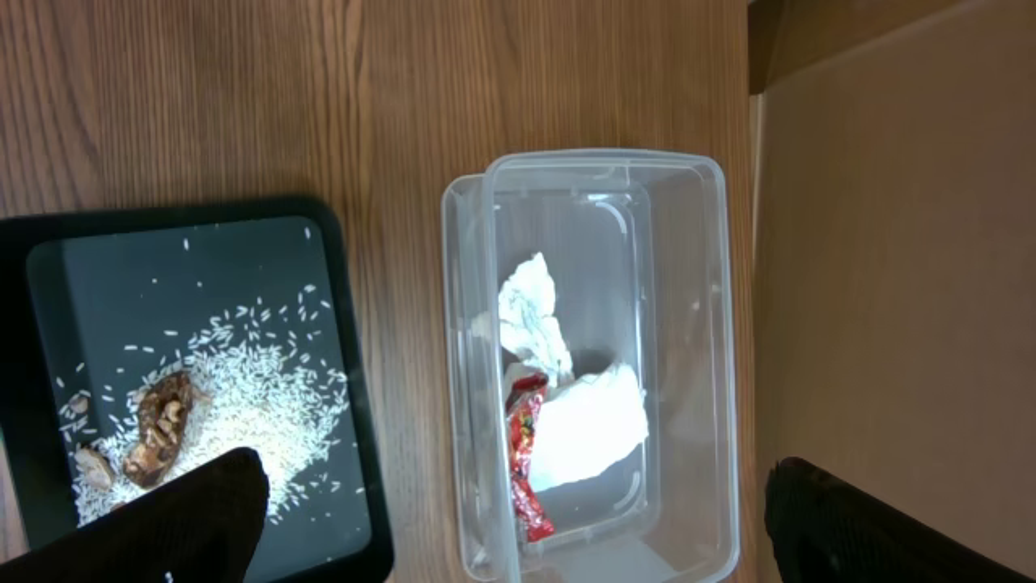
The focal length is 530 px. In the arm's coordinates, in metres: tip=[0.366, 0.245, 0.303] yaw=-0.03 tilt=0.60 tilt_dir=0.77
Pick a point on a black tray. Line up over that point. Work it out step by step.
Black tray: at (109, 272)
Going straight down, the gripper lands at: (333, 325)
Error right in the picture ≈ -0.131 m
Error up in the picture ≈ 0.036 m
Picture right, in the arm's axes = (cos(yaw), sin(yaw)) = (cos(-0.03), sin(-0.03)) = (1.000, -0.030)
Picture up, in the arm's axes = (-sin(yaw), cos(yaw)) = (0.030, 1.000)
Move = error right * picture right + error up * picture up = -0.131 * (1.000, -0.030) + 0.036 * (0.030, 1.000) = (-0.130, 0.040) m
Goal = tip + move = (0.366, 0.245) + (-0.130, 0.040) = (0.236, 0.285) m
Length of the move = sqrt((-0.130)^2 + 0.040^2) = 0.136 m
Already lined up (within 0.02 m)? 0.136 >= 0.02, so no
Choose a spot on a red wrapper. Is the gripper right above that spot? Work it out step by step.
Red wrapper: at (530, 387)
Going straight down, the gripper lands at: (333, 325)
Error right in the picture ≈ 0.128 m
Error up in the picture ≈ -0.044 m
Picture right, in the arm's axes = (cos(yaw), sin(yaw)) = (cos(-0.03), sin(-0.03)) = (1.000, -0.030)
Picture up, in the arm's axes = (-sin(yaw), cos(yaw)) = (0.030, 1.000)
Move = error right * picture right + error up * picture up = 0.128 * (1.000, -0.030) + (-0.044) * (0.030, 1.000) = (0.127, -0.048) m
Goal = tip + move = (0.366, 0.245) + (0.127, -0.048) = (0.493, 0.197) m
Length of the move = sqrt(0.127^2 + (-0.048)^2) = 0.136 m
Lined up (within 0.02 m)? 0.136 >= 0.02, so no
